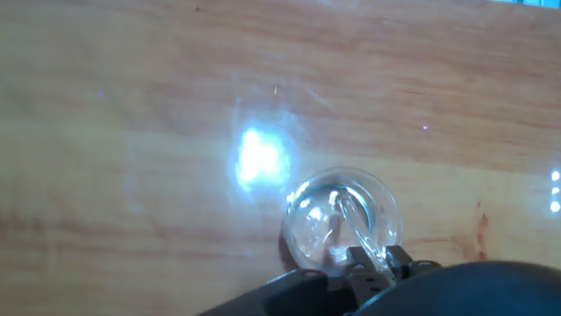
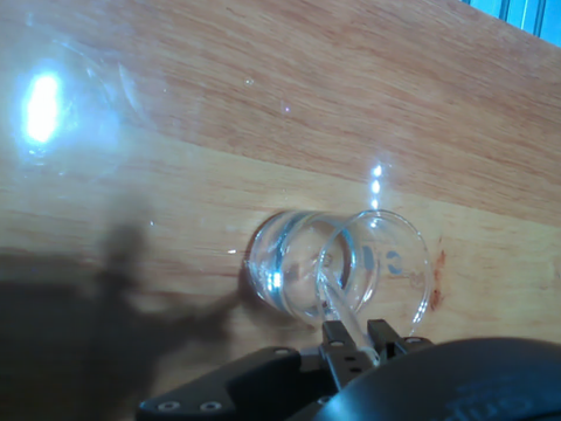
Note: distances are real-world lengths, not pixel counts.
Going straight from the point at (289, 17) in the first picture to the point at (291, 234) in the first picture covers 202 mm.
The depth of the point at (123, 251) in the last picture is 334 mm.
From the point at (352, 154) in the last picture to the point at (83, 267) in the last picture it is 211 mm.
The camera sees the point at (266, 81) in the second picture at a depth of 373 mm.
